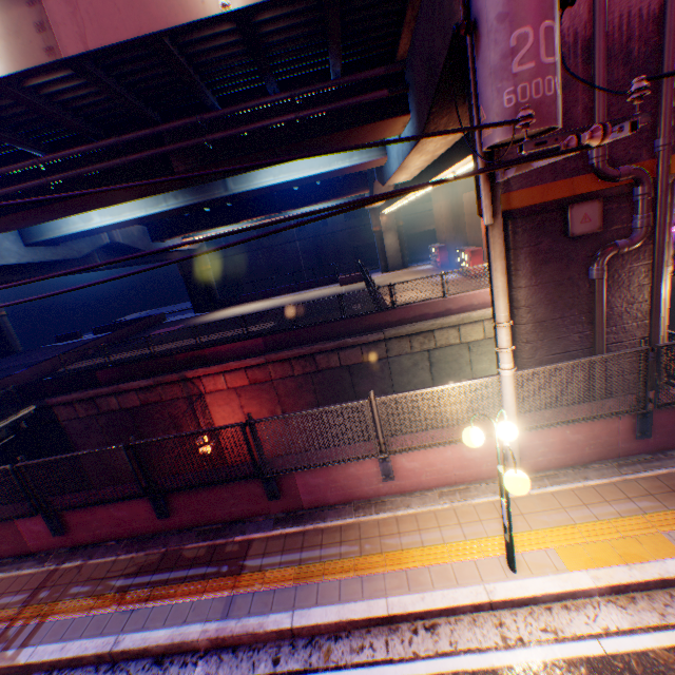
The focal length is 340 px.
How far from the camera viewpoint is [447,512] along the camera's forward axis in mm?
6000

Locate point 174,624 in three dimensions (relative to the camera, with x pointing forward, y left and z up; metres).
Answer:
(5.12, 2.47, -4.36)

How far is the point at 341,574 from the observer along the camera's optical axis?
532 centimetres

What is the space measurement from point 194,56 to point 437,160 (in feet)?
28.3

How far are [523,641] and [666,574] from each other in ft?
6.81

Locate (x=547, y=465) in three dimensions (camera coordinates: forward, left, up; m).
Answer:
(6.36, -3.96, -2.41)

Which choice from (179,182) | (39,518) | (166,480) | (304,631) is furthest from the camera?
(179,182)

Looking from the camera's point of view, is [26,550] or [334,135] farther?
[334,135]

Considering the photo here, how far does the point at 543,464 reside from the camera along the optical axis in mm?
6352

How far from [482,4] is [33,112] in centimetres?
1073

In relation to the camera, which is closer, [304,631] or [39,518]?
[304,631]

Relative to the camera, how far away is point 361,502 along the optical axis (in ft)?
21.6

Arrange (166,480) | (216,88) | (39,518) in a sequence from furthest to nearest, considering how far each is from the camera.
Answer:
1. (216,88)
2. (39,518)
3. (166,480)

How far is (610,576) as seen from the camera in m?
4.48

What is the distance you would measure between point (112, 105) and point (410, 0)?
7.64 m

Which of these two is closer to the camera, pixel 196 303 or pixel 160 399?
pixel 160 399

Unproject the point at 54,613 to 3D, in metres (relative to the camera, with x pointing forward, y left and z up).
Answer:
(5.76, 4.83, -4.71)

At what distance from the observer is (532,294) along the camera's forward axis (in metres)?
6.95

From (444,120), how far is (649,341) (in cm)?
681

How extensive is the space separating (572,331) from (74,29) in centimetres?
1148

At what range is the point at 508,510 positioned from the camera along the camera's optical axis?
14.7 ft

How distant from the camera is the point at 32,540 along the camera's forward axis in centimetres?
714

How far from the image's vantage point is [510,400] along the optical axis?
5656mm
